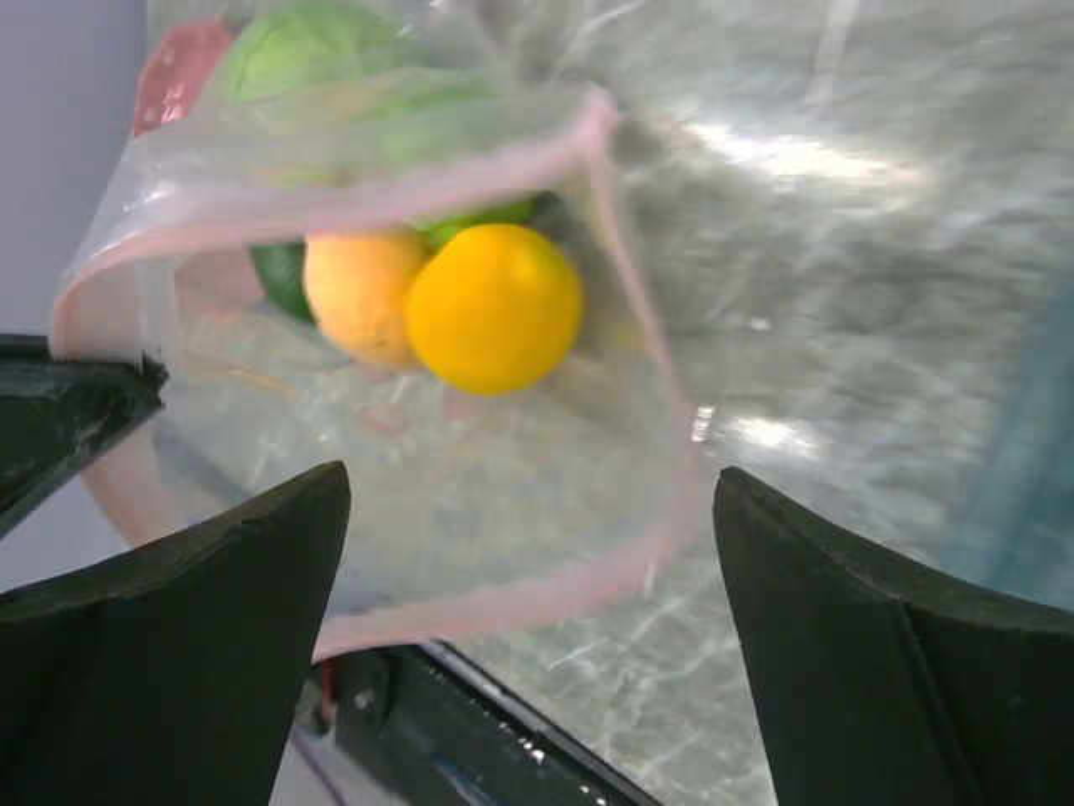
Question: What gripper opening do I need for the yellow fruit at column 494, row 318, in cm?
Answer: Looks like 7.0 centimeters.

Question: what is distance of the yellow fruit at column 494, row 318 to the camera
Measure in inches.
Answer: Estimated at 9.6 inches.

